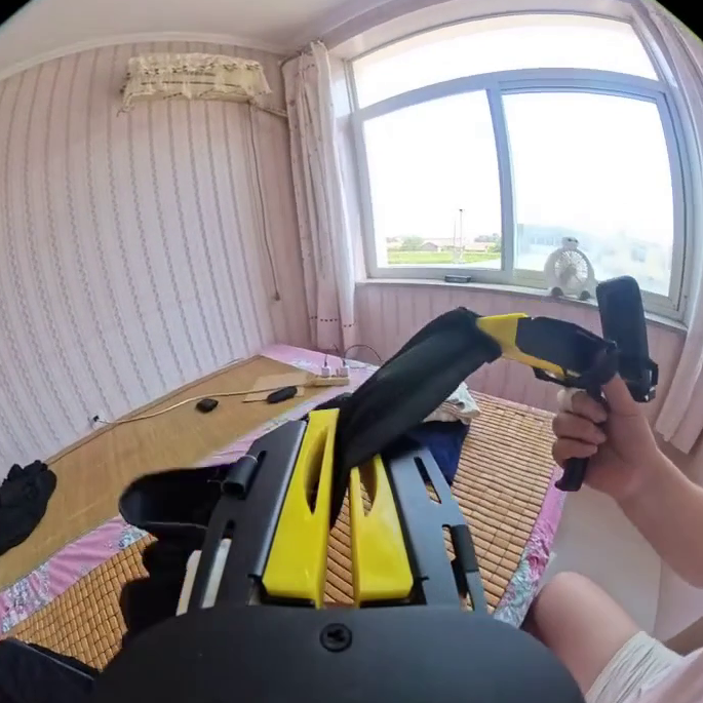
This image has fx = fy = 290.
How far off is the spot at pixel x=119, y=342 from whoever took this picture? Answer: 1.43 m
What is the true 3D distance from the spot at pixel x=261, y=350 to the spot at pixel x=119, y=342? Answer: 1.03 m
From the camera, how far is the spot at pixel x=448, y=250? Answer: 1.88 m
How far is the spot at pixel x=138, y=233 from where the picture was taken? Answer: 1.43 m
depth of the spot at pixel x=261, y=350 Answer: 2.18 m
